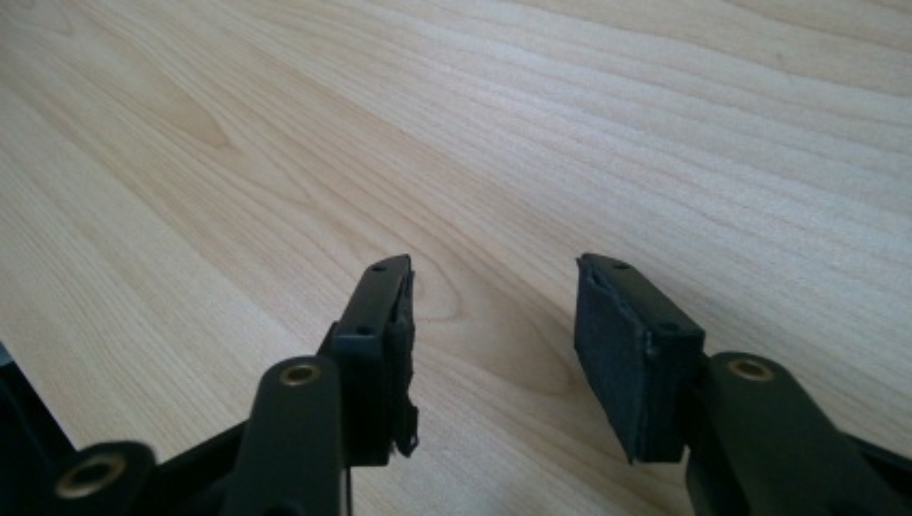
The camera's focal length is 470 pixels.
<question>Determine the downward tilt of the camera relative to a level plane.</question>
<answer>66 deg</answer>
